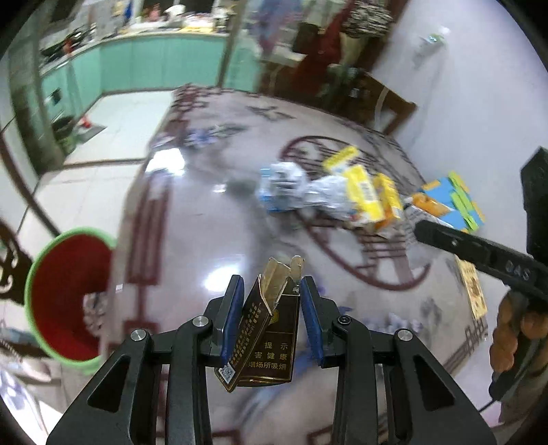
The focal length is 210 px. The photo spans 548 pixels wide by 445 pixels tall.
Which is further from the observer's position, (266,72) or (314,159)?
(266,72)

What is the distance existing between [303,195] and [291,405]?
275 millimetres

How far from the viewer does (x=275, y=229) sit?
0.301 metres

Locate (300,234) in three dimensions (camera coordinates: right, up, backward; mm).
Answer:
(46, -14, -310)

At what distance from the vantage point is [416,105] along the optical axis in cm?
64.3

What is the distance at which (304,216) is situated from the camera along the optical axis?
33.3cm

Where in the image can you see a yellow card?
(474, 290)

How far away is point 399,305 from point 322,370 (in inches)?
7.23

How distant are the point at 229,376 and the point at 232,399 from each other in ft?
0.398

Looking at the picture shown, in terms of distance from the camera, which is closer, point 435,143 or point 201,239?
point 201,239

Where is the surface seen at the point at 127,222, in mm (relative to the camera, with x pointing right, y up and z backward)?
(-192, 3, -237)

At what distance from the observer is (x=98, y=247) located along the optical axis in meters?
0.298

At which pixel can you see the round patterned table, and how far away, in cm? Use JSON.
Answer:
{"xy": [192, 219], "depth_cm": 26.9}

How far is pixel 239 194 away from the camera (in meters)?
0.319

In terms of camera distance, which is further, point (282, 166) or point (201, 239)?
point (282, 166)

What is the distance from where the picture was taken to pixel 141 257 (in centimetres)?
21.7

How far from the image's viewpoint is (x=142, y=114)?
153.2 centimetres

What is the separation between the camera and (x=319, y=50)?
0.722 m

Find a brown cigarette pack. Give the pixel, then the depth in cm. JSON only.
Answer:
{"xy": [265, 328], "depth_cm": 10.2}

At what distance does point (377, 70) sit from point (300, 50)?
0.431 meters
